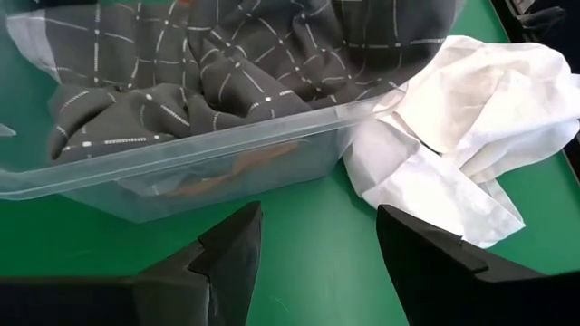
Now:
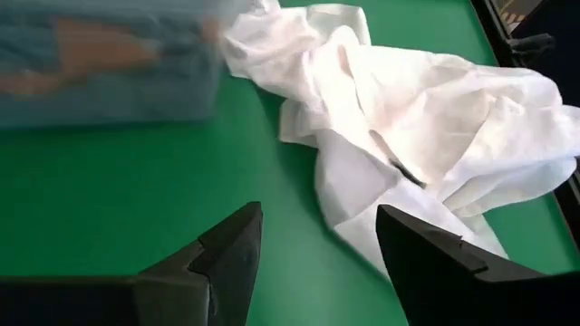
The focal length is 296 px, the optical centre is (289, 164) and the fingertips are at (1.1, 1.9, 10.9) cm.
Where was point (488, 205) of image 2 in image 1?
[501, 169]
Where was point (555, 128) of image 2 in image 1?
[558, 94]
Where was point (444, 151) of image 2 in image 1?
[457, 123]
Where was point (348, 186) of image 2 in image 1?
[373, 156]
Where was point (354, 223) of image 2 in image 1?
[380, 189]
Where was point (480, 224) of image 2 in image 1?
[495, 188]
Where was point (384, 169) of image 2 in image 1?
[405, 140]
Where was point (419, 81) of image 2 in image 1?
[432, 63]
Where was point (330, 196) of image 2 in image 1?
[357, 167]
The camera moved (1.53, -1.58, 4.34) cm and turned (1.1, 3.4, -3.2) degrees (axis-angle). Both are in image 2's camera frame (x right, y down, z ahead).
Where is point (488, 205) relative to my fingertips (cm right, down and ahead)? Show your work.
Match in image 1: (501, 169)
Lens distortion: small
Corrected for the turn = (501, 169) rotated by (-1.1, -3.4, 3.2) degrees = (475, 185)
Shift in y = 185 - 205 = -20 px
Pixels from centre = 185 - 164 = 21 px
Depth = (focal length * move down - pixels from centre * move ahead) / shift = (296 * (-1.58) - 21 * 4.34) / (-20) = (-467.68 - 91.14) / (-20) = -558.82 / (-20) = 27.9 cm
Right of the camera: about 19.1 cm
Down from the camera: about 3.9 cm
From the fingertips = (right, down, depth) - fingertips = (19.1, 3.9, 27.9) - (1.1, 1.9, 10.9) = (18.0, 2.0, 17.0) cm
Between the fingers? no
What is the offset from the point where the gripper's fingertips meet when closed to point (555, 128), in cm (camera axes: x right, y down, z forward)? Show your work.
Match in image 1: (558, 94)
Lens distortion: small
Corrected for the turn = (558, 94) rotated by (-1.1, -3.4, 3.2) degrees = (530, 117)
Shift in x = 530 - 555 = -25 px
Pixels from centre = 530 - 289 = 241 px
Depth = (focal length * move right - pixels from centre * move ahead) / shift = (296 * 1.53 - 241 * 4.34) / (-25) = (452.88 - 1045.94) / (-25) = -593.06 / (-25) = 23.7 cm
Right of the camera: about 21.6 cm
Down from the camera: about -3.0 cm
From the fingertips = (right, down, depth) - fingertips = (21.6, -3.0, 23.7) - (1.1, 1.9, 10.9) = (20.5, -4.9, 12.8) cm
Between the fingers? no
